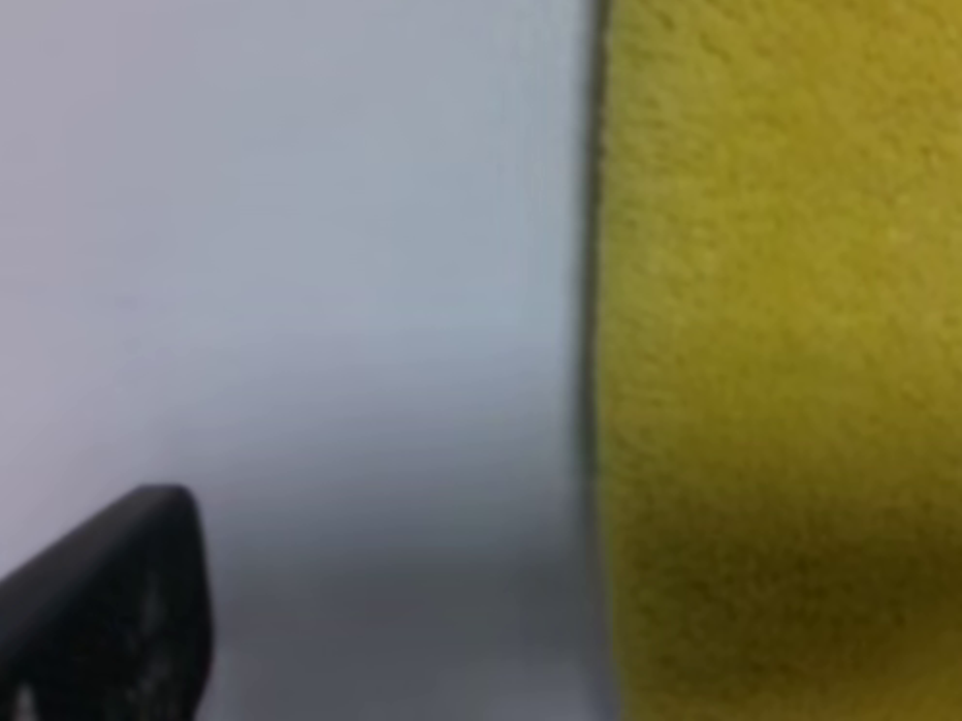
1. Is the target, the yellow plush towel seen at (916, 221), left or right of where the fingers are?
Looks like right.
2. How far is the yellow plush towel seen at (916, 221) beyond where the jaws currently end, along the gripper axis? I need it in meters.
It's 0.010 m.
